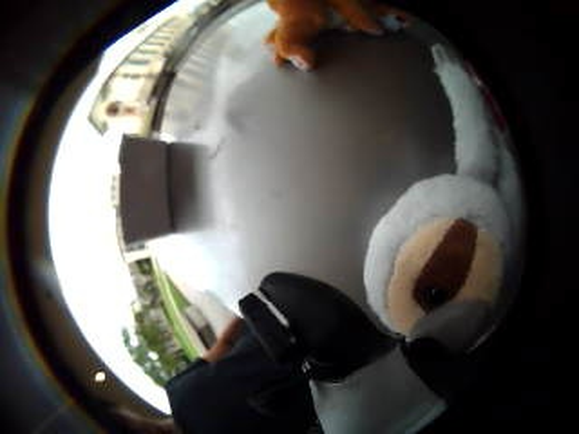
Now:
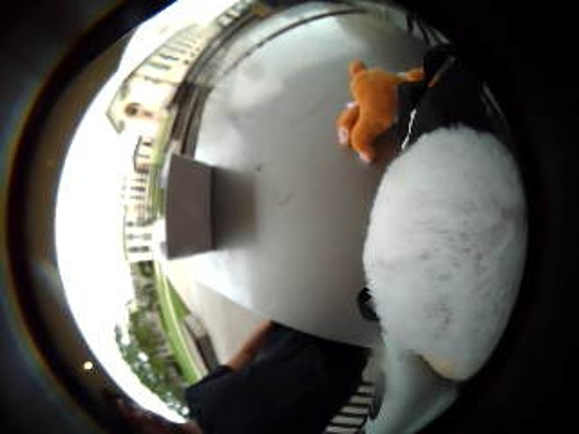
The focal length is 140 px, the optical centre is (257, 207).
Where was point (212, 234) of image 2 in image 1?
[170, 214]
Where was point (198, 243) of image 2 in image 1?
[155, 225]
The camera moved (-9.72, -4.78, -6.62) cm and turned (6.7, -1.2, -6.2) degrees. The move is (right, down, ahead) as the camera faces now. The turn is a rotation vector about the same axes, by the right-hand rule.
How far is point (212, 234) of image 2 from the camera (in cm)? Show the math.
Same point in image 1: (170, 214)
Lens distortion: too large to triangulate
Estimated depth ~ 43.2 cm
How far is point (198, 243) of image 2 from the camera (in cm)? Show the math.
Same point in image 1: (155, 225)
Lens distortion: too large to triangulate
Estimated depth ~ 39.0 cm
